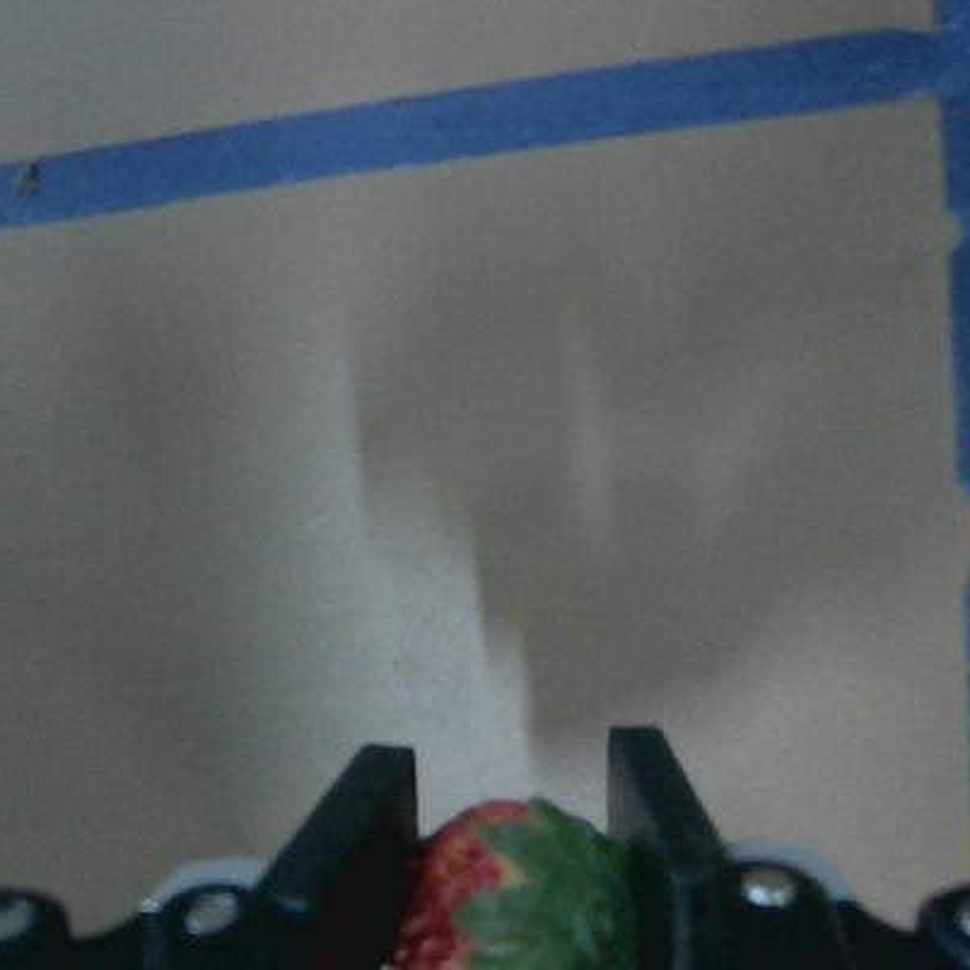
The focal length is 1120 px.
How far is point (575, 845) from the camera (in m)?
0.129
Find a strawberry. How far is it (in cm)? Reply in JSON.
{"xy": [512, 891], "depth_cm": 12.4}
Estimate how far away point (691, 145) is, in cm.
15.7
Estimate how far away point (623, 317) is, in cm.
16.2
